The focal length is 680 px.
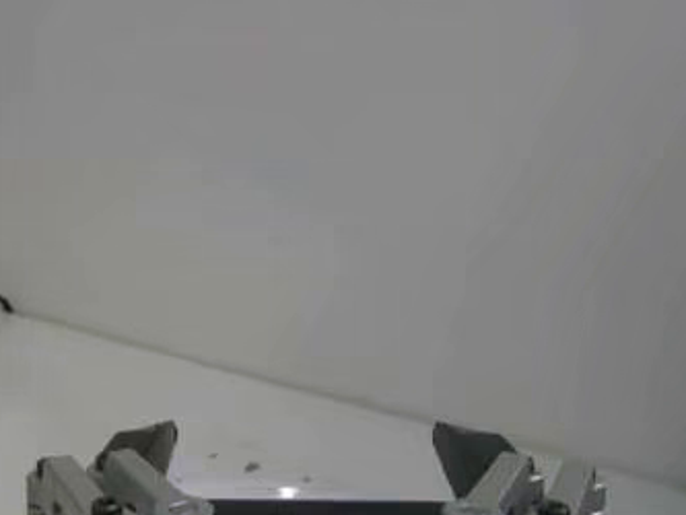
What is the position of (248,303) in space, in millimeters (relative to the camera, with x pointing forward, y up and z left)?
(603, -42, 87)

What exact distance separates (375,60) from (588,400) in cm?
32.6

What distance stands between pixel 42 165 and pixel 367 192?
308mm

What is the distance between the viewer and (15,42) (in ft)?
1.96

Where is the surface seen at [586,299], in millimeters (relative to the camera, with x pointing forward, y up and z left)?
(556, -34, -191)

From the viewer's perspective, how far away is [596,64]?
524 millimetres

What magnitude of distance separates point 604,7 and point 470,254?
205mm

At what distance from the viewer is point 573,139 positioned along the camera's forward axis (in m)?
0.54

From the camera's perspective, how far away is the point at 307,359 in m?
0.60

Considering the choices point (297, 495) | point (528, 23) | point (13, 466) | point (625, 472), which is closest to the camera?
point (13, 466)

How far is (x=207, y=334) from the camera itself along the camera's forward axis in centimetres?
61.6

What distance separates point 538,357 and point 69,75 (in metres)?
0.48

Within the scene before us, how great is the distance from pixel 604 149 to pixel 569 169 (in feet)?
0.09

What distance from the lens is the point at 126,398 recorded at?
20.38 inches

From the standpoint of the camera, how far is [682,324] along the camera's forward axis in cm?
54.8

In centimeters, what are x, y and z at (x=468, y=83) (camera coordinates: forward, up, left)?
(54.0, 13.5, -9.6)

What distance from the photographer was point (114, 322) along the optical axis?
628 millimetres

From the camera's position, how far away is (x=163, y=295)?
0.61m

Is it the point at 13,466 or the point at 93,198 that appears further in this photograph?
the point at 93,198

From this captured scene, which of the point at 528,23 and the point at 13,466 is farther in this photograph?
the point at 528,23

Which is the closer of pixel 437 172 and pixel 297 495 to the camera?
pixel 297 495

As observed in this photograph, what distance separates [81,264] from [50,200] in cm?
6.7

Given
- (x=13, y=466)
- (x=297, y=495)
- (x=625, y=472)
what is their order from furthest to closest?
(x=625, y=472)
(x=297, y=495)
(x=13, y=466)
